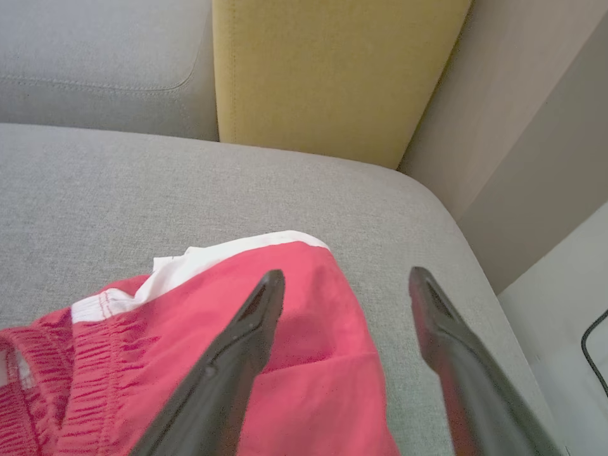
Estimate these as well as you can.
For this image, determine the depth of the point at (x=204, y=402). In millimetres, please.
Approx. 64 millimetres.
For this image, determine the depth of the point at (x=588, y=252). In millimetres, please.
Approx. 447 millimetres.
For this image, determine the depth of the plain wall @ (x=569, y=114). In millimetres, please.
Approx. 310 millimetres.
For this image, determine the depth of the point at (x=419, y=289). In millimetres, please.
Approx. 91 millimetres.
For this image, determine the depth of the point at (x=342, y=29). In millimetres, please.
Approx. 374 millimetres.
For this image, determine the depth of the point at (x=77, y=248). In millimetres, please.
Approx. 229 millimetres.
